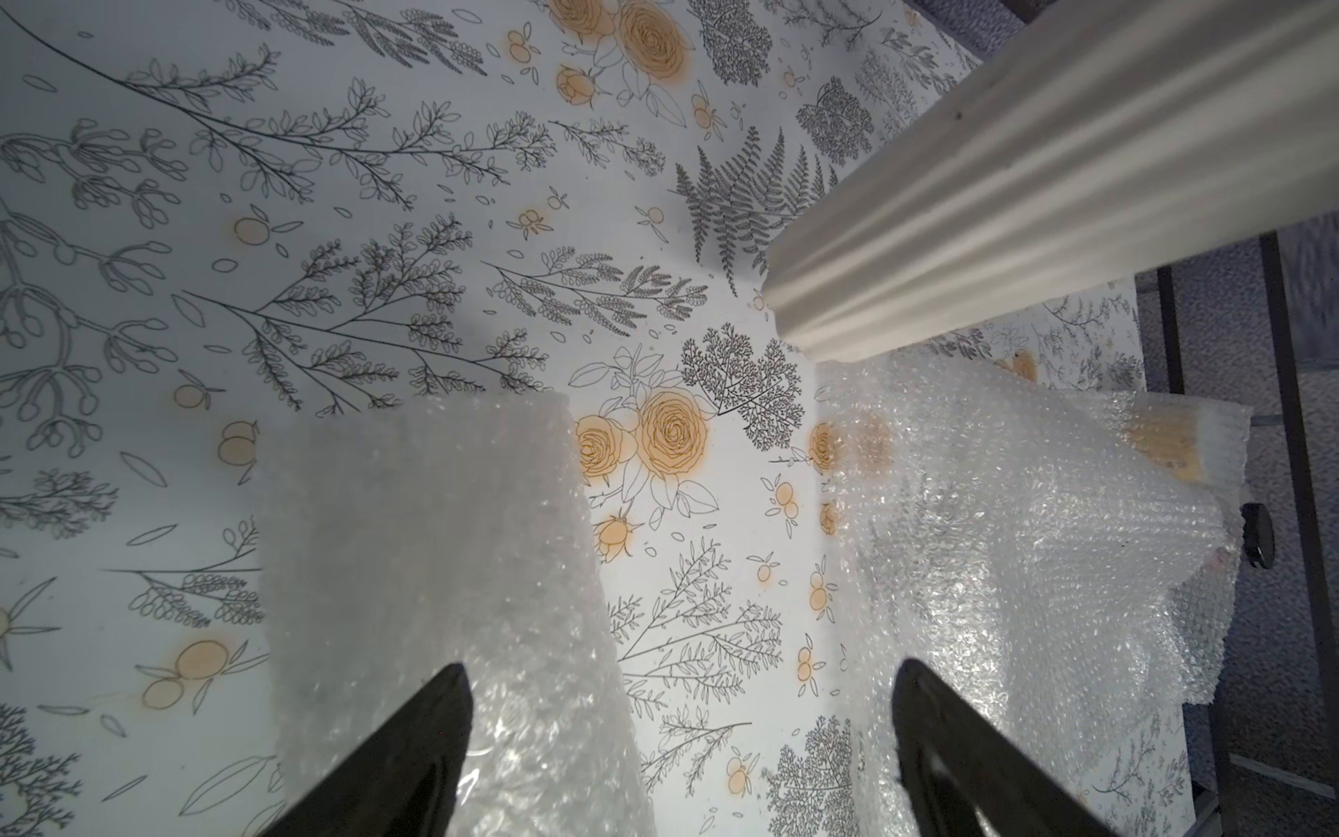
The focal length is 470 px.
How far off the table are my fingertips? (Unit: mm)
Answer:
To bring its tips level with the table, the hand must descend 115 millimeters.
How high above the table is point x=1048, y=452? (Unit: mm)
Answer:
Point x=1048, y=452 is 36 millimeters above the table.
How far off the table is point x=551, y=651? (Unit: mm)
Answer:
Relative to the table, the height of point x=551, y=651 is 68 millimeters.
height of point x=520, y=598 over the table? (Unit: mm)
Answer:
Point x=520, y=598 is 70 millimeters above the table.
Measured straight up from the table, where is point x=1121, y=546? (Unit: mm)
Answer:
Measured up from the table, point x=1121, y=546 is at 42 millimeters.
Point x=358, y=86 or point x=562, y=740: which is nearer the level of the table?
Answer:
Of point x=358, y=86 and point x=562, y=740, point x=358, y=86 is lower.
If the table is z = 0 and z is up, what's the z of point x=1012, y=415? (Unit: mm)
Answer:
Point x=1012, y=415 is 27 millimeters above the table.
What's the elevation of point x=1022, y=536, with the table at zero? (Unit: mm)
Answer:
Relative to the table, the height of point x=1022, y=536 is 19 millimeters.
